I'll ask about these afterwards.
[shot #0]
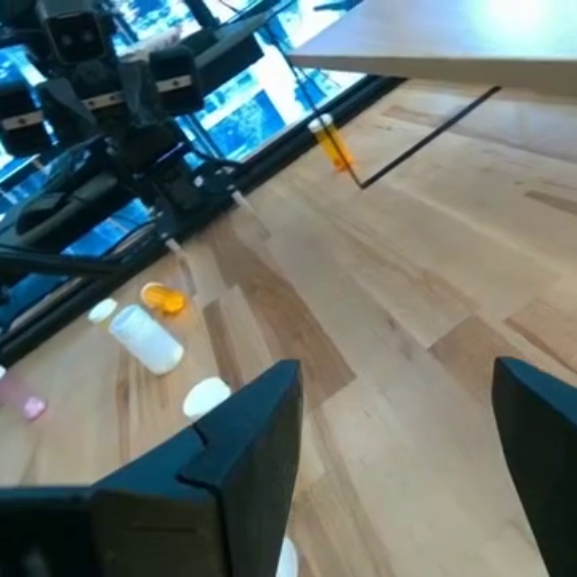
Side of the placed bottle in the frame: left.
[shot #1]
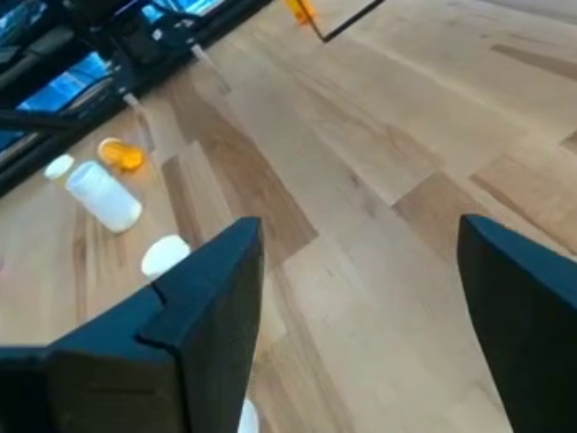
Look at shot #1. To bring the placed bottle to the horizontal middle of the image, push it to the right.
